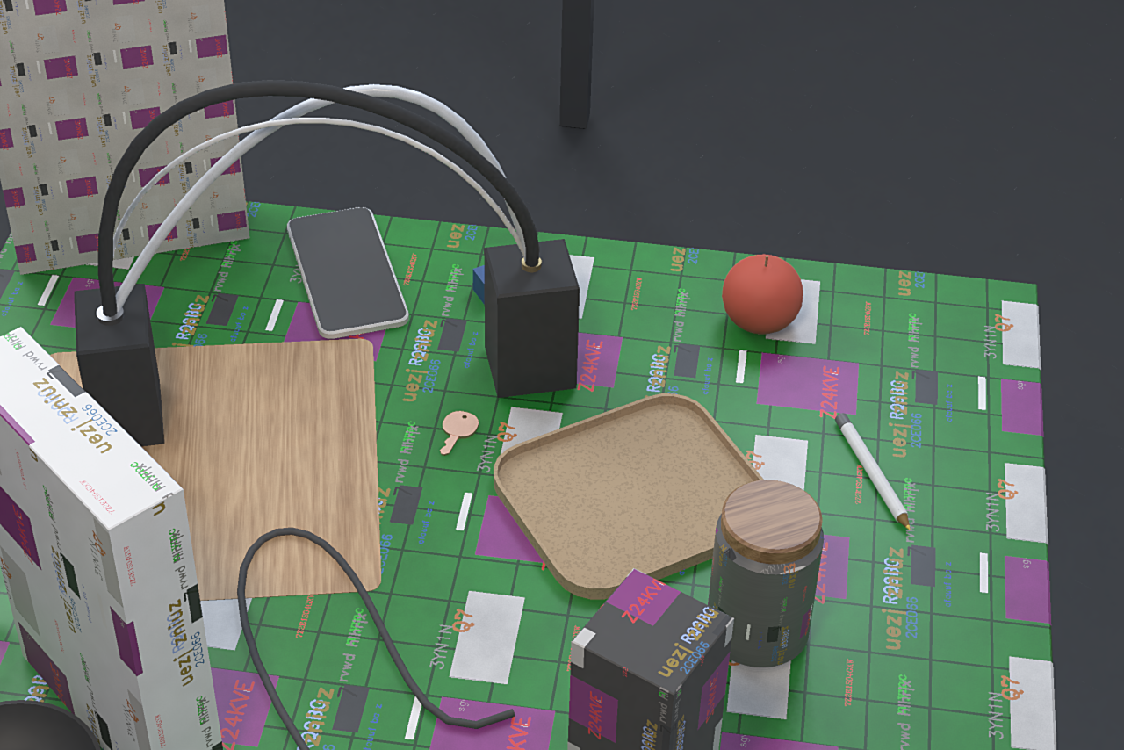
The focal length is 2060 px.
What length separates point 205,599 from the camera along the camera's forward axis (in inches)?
59.22

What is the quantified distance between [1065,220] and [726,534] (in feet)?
5.886

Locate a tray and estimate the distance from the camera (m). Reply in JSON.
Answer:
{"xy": [623, 492], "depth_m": 1.588}

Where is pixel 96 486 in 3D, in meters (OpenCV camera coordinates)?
(-0.270, 0.064, 1.193)

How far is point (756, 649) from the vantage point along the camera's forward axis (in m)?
1.448

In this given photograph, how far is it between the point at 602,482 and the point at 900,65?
6.243 ft

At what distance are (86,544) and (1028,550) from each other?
720mm

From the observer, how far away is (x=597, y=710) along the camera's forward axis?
4.076 ft

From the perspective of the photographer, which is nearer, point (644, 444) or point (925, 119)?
point (644, 444)

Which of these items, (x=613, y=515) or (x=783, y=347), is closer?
(x=613, y=515)

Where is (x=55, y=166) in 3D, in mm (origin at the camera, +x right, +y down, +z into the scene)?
(-418, -172, 1701)

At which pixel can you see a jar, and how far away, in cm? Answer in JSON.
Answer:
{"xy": [767, 570], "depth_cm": 139.3}

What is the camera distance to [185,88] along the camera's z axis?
5.527 ft

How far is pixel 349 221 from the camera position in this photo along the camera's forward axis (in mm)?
1814

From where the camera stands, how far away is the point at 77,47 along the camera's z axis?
5.353ft

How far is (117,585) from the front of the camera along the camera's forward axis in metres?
1.204

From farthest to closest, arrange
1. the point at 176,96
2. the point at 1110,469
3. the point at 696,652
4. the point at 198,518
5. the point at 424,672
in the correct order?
the point at 1110,469, the point at 176,96, the point at 198,518, the point at 424,672, the point at 696,652

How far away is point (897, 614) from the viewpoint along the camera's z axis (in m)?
1.507

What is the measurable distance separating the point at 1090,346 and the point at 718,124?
0.699 metres
